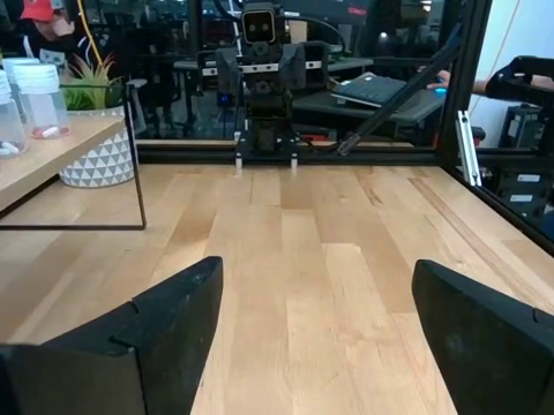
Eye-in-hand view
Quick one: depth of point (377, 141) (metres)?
0.854 m.
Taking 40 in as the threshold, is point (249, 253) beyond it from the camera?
No.
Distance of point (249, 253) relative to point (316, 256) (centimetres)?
8.3 cm.
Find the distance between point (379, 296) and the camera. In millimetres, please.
385 mm.
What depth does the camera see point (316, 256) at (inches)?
18.1 in.
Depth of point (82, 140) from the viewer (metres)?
0.334 m.
